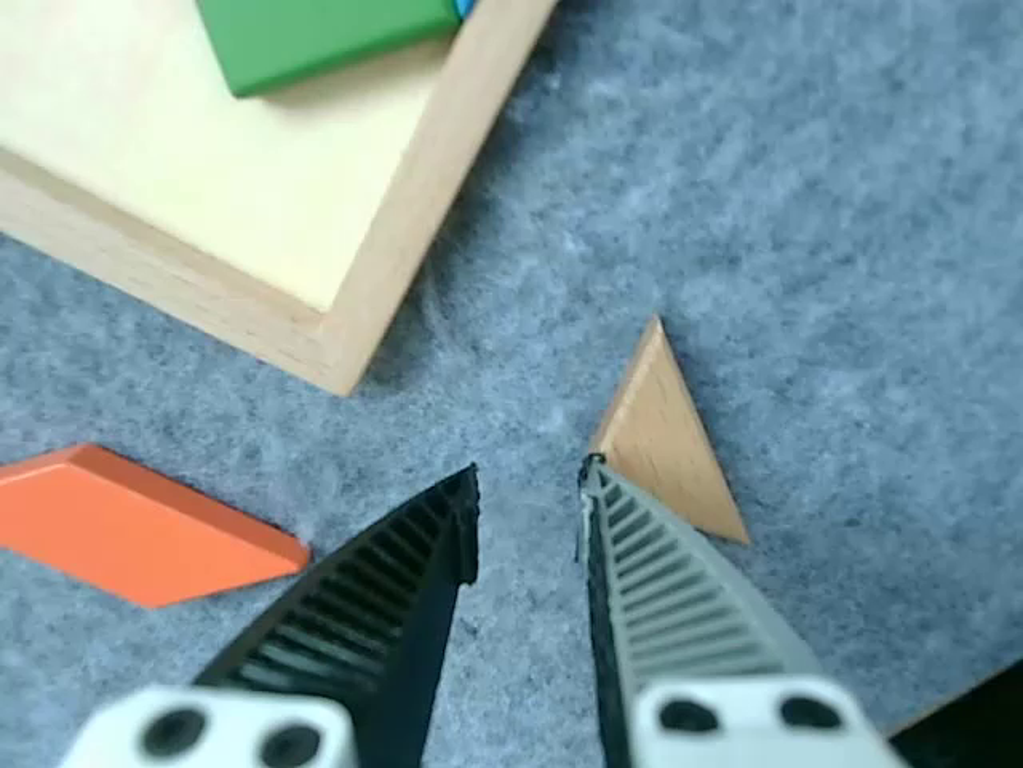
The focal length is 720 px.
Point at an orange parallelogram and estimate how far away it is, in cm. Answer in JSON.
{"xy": [138, 522], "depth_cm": 13.7}
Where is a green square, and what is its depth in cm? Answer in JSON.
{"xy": [320, 34], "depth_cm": 10.3}
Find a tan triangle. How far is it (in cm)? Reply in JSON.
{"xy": [664, 431], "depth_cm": 12.6}
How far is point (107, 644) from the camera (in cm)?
16.0
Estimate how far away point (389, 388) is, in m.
0.135
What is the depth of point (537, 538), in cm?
14.6
